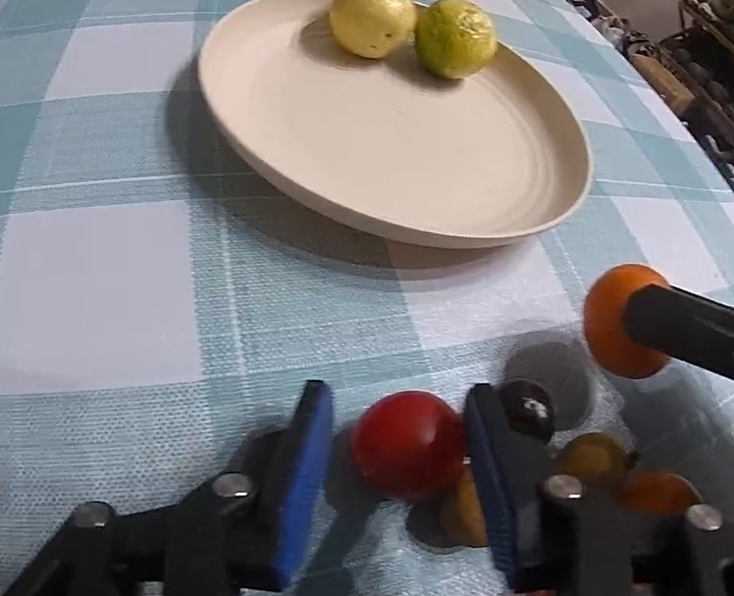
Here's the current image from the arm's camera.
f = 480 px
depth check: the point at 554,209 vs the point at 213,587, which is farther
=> the point at 554,209
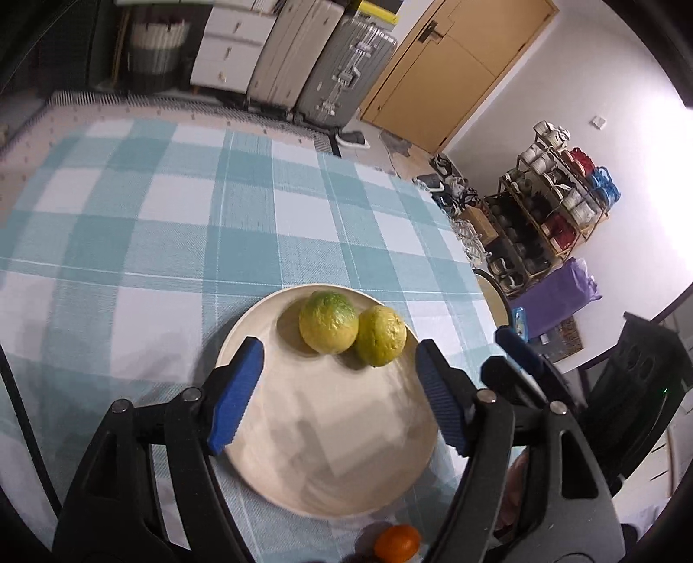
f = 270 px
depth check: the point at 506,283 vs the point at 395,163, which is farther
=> the point at 395,163
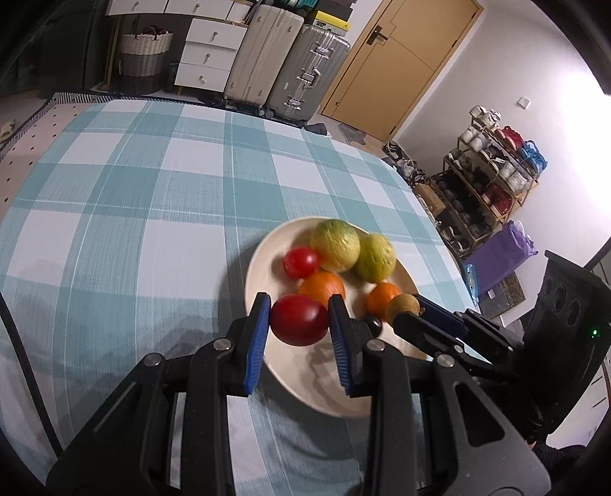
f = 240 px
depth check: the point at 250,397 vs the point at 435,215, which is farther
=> the point at 435,215
